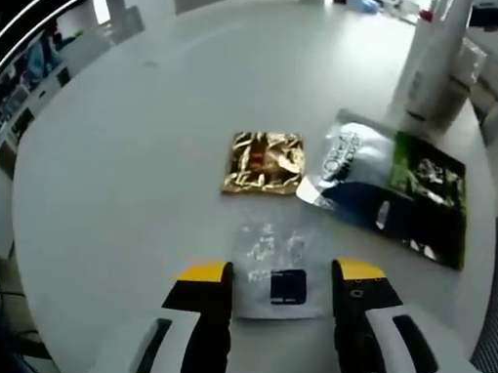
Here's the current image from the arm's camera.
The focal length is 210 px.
Set the gripper width for the gold foil sachet seen at x=267, y=160: how wide is it (metres)? Answer in a sentence.

Side to side, the width of the gold foil sachet seen at x=267, y=160 is about 0.063 m.

